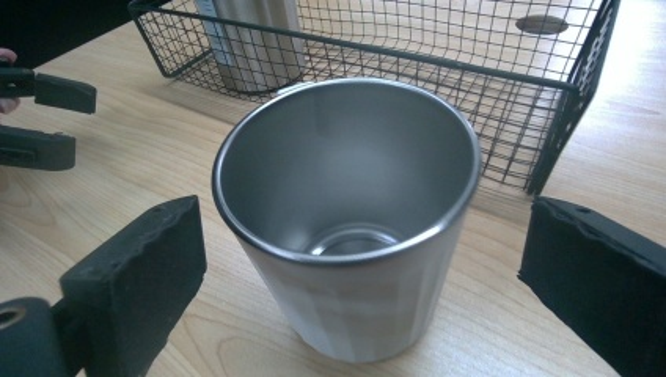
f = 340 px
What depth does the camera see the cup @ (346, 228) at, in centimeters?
19.9 cm.

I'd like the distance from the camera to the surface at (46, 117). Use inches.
14.1 in.

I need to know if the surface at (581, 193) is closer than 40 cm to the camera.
Yes.

